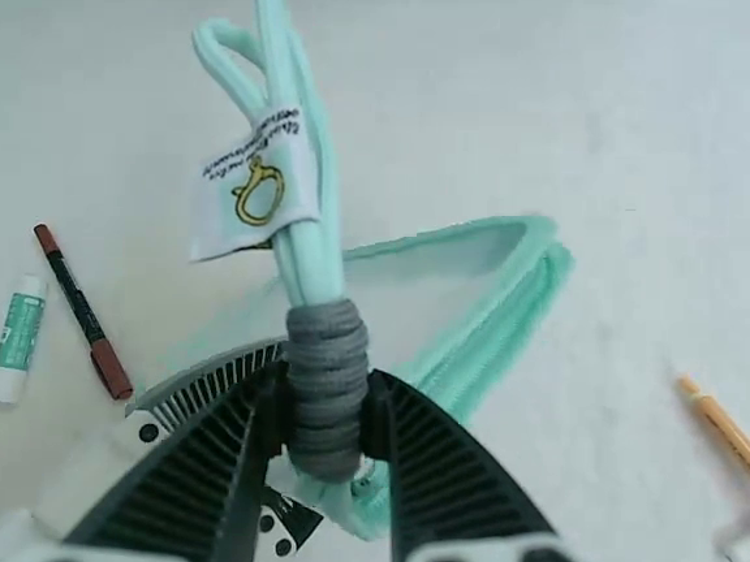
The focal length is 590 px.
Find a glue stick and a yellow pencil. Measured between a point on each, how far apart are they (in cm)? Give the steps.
Glue stick: pixel (16, 336), depth ≈ 35.4 cm
Yellow pencil: pixel (714, 428), depth ≈ 31.0 cm
Difference across the image ≈ 39.5 cm
Depth difference = 35.4 - 31.0 = 4.4 cm
Total distance = √(difference across the image² + depth difference²) = √(39.5² + 4.4²) = 39.7 cm
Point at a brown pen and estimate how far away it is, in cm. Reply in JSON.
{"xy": [80, 306], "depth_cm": 36.2}
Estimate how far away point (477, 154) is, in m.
0.360
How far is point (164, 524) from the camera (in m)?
0.086
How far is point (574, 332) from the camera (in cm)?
32.7
